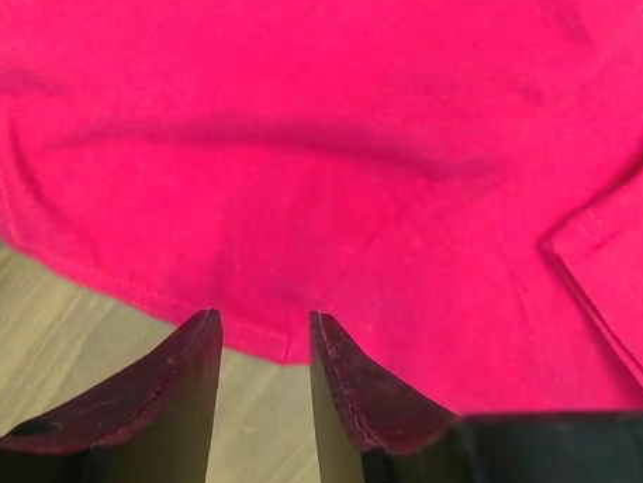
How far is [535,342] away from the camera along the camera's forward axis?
0.235 metres

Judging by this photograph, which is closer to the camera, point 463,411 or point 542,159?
point 542,159

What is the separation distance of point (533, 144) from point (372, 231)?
0.070 m

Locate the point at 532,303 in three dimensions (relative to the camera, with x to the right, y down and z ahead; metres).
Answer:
(0.087, 0.026, 0.231)

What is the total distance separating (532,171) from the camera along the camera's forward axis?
22.0cm

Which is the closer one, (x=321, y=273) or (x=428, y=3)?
(x=428, y=3)

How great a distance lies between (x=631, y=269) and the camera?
228mm

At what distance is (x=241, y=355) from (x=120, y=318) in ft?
0.180

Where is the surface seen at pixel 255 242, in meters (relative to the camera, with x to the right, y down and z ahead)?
(-0.027, 0.001, 0.226)

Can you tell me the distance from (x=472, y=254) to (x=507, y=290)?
0.022 metres

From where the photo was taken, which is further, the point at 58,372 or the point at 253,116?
the point at 58,372

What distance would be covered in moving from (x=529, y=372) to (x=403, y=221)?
0.086 meters

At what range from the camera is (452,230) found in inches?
8.87

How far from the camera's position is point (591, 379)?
9.43 inches

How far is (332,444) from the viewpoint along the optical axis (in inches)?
3.23

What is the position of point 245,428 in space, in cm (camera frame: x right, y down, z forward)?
(-3.5, 8.5, 24.5)

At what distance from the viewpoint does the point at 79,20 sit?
206 mm

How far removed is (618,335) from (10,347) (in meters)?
0.261

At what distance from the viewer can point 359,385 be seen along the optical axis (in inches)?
3.60

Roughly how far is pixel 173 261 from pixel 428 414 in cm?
16.7

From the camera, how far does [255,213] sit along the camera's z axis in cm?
22.3
